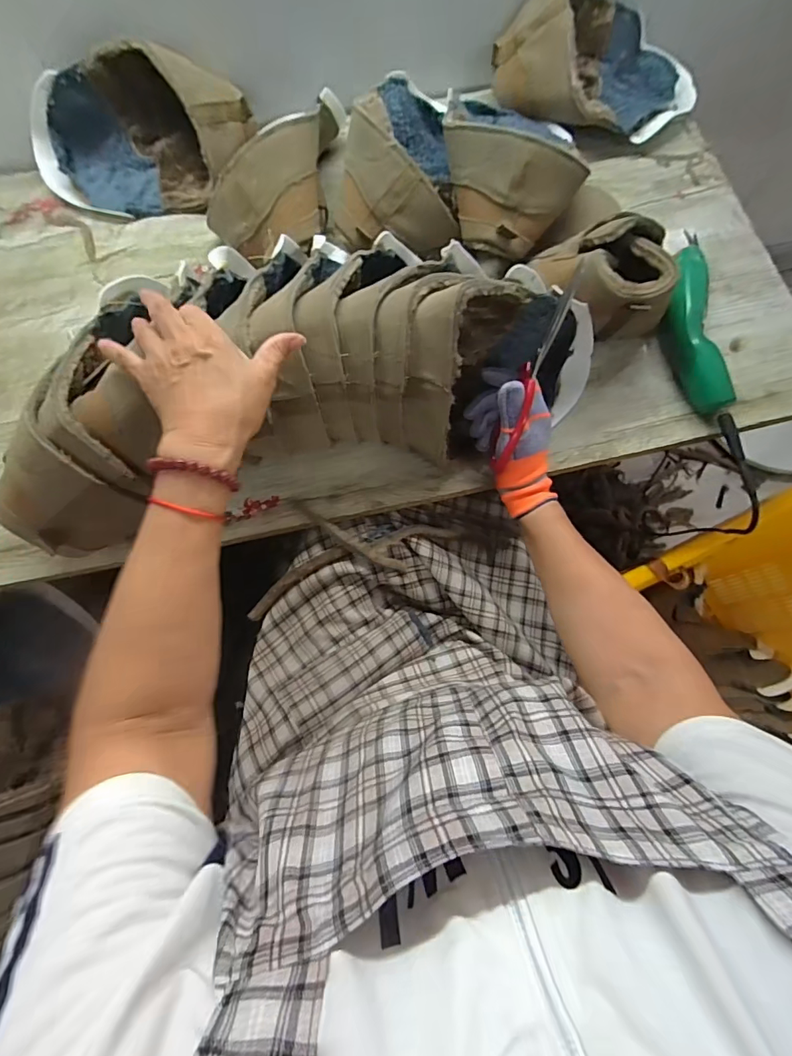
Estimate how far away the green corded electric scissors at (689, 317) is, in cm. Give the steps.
Edge pixels: (676, 253), (712, 420)
Real size across the view ≈ 19.9 cm
Size in the image = √((712 - 676)² + (420 - 253)²) = 171 px
Focal length ≈ 470 px
Distance from the camera = focal length · real size / size in the image = 470 · 19.9 / 171 = 54.7 cm
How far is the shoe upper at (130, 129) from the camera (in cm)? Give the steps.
Edge pixels: (31, 129), (257, 129)
Real size across the view ≈ 28.6 cm
Size in the image = 257 - 31 = 226 px
Distance from the camera = focal length · real size / size in the image = 470 · 28.6 / 226 = 59.5 cm
